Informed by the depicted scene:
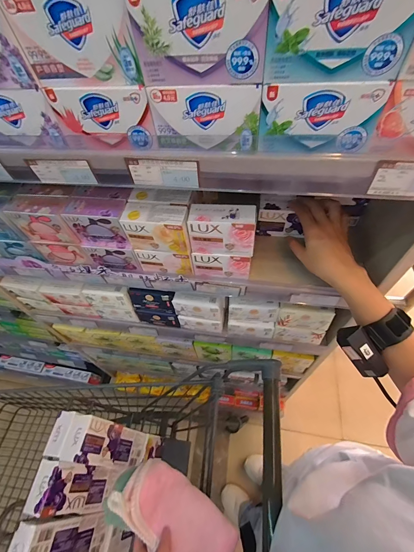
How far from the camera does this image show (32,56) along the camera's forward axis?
8.78 inches

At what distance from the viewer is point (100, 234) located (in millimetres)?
412

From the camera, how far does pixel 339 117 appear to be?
0.224 m

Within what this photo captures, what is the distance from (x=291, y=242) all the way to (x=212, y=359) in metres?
0.494

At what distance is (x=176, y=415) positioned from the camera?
3.013 feet

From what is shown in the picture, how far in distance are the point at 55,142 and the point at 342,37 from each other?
275mm

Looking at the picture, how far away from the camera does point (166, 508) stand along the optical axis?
0.364 m

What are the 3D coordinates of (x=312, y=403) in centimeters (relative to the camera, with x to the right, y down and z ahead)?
(53.2, 64.5, 135.4)

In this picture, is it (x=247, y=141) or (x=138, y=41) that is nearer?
(x=138, y=41)

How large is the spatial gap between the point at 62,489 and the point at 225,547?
261 mm

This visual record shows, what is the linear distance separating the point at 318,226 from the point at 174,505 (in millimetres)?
443

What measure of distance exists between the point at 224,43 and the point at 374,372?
1.278 ft

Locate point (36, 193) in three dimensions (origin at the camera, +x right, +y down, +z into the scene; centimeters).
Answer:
(-26.2, -12.7, 41.4)

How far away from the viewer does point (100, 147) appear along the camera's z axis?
0.920 feet

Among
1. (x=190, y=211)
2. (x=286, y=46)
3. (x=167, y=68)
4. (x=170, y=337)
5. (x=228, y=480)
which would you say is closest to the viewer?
(x=286, y=46)

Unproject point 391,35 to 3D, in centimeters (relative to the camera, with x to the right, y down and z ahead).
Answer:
(12.4, -16.2, 18.1)

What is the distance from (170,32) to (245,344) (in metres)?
0.605

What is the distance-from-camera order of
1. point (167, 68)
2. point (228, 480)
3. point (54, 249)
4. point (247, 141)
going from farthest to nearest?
point (228, 480) > point (54, 249) > point (247, 141) > point (167, 68)

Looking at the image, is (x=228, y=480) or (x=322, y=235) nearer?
(x=322, y=235)

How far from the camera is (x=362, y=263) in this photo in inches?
18.00

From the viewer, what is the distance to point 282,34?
7.31 inches

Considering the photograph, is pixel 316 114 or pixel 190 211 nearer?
pixel 316 114

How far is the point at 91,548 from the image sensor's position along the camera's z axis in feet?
1.513
